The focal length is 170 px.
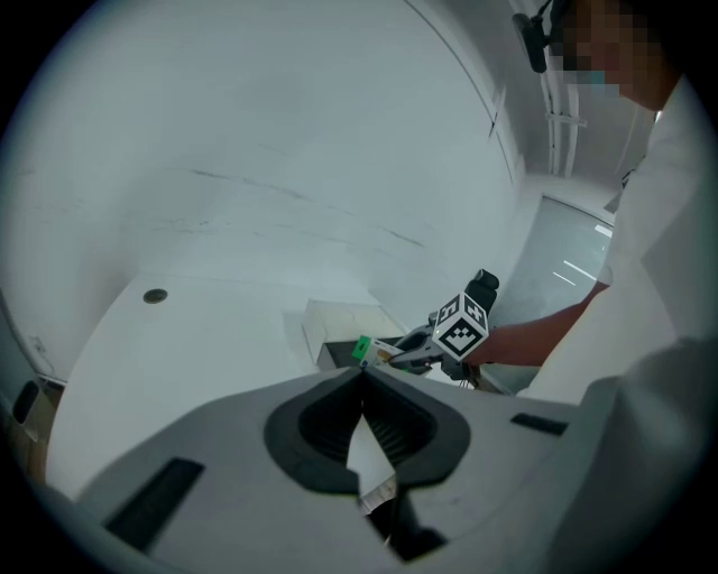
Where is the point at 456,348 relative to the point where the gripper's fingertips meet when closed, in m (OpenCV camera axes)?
(0.141, 0.043, 0.124)

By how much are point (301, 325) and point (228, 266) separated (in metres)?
0.29

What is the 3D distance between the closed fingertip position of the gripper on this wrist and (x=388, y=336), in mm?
311

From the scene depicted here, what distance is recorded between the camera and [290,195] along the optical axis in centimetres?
44.4

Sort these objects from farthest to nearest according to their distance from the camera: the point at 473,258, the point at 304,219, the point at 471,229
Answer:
the point at 473,258, the point at 471,229, the point at 304,219

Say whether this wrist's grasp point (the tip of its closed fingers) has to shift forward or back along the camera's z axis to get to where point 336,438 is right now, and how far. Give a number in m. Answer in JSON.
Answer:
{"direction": "back", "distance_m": 0.036}

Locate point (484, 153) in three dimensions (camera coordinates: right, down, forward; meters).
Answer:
(0.840, -0.907, 0.816)

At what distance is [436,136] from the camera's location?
59.0 cm

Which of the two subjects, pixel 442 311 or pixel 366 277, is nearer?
pixel 442 311

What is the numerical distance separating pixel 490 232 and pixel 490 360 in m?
1.69

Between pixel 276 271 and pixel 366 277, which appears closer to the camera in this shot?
pixel 276 271

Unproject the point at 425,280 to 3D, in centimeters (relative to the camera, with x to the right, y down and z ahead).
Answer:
(43.0, -3.5, 107.1)

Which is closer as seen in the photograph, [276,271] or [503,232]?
[276,271]

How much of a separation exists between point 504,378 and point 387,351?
243.2 cm

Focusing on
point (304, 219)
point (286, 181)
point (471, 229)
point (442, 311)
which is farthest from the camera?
point (471, 229)

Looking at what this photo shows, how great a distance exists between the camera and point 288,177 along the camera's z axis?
41.6 centimetres

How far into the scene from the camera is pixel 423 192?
711mm

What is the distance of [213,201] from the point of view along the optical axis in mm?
334

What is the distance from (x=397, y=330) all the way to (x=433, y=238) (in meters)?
0.69

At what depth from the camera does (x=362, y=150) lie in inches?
19.04

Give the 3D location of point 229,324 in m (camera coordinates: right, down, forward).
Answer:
(-0.291, 0.086, 0.317)

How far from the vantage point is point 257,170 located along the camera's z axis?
361mm

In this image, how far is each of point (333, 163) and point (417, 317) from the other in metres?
1.15

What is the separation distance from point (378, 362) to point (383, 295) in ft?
1.87

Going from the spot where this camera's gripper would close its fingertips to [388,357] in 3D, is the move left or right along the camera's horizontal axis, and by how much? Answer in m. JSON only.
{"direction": "right", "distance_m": 0.051}

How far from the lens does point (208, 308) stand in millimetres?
322

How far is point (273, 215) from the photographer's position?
44.5cm
